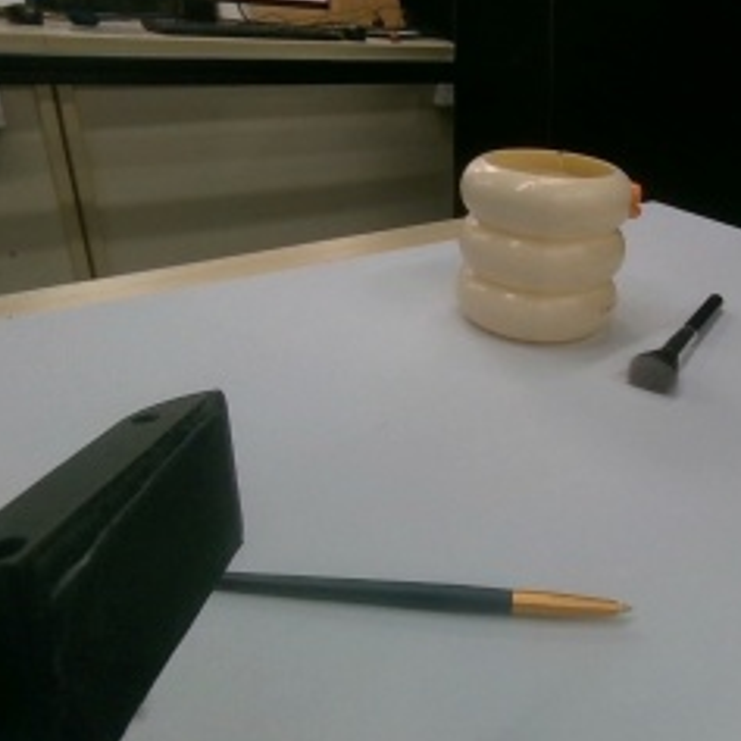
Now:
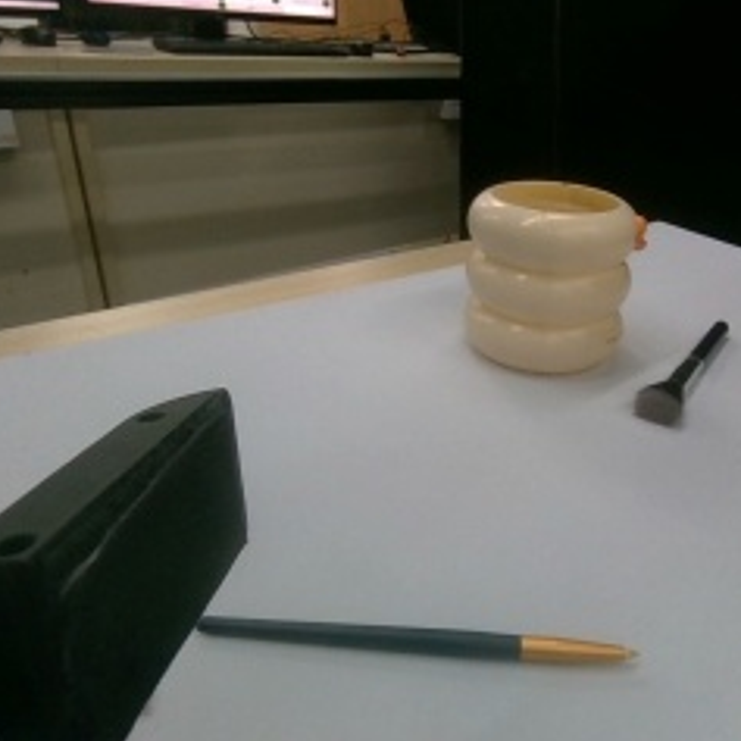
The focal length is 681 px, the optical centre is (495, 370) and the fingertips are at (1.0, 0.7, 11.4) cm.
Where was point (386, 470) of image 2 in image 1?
[378, 434]
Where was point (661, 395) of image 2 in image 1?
[655, 363]
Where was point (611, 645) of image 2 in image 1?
[603, 599]
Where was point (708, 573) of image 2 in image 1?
[702, 535]
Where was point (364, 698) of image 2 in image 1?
[354, 651]
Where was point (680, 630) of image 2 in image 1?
[673, 587]
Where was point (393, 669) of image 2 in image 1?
[384, 622]
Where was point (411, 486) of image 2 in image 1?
[403, 449]
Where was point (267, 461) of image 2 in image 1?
[260, 429]
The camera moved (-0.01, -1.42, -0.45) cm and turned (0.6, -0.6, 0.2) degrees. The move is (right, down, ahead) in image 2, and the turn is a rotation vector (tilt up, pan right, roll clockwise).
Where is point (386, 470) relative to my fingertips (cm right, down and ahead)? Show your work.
In image 1: (378, 434)
Lens distortion: small
Without the rotation = (378, 434) rotated by (-0.6, 0.6, -0.2) degrees = (385, 441)
Disparity in y = 441 - 470 = -29 px
Pixels from centre = 441 - 370 = 71 px
Depth = (focal length * move down - pixels from centre * move ahead) / disparity = (681 * (-1.42) - 71 * (-0.45)) / (-29) = (-967.02 - (-31.95)) / (-29) = -935.07 / (-29) = 32.2 cm
Right of the camera = (x - centre x) * depth / focal length = (386 - 495) * 32.2 / 681 = -5.2 cm
Down from the camera = (y - centre y) * depth / focal length = (470 - 370) * 32.2 / 681 = 4.7 cm
From the fingertips = (right, down, depth) - fingertips = (-5.2, 4.7, 32.2) - (1.0, 0.7, 11.4) = (-6.2, 4.0, 20.8) cm
Would the fingertips close on that exact spot? no
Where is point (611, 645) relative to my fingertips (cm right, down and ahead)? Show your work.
In image 1: (603, 599)
Lens distortion: small
Without the rotation = (603, 599) rotated by (-0.6, 0.6, -0.2) degrees = (612, 607)
Disparity in y = 607 - 645 = -38 px
Pixels from centre = 607 - 370 = 237 px
Depth = (focal length * move down - pixels from centre * move ahead) / disparity = (681 * (-1.42) - 237 * (-0.45)) / (-38) = (-967.02 - (-106.65)) / (-38) = -860.37 / (-38) = 22.6 cm
Right of the camera = (x - centre x) * depth / focal length = (611 - 495) * 22.6 / 681 = 3.8 cm
Down from the camera = (y - centre y) * depth / focal length = (645 - 370) * 22.6 / 681 = 9.1 cm
From the fingertips = (right, down, depth) - fingertips = (3.8, 9.1, 22.6) - (1.0, 0.7, 11.4) = (2.8, 8.4, 11.2) cm
Would the fingertips close on that exact spot? no
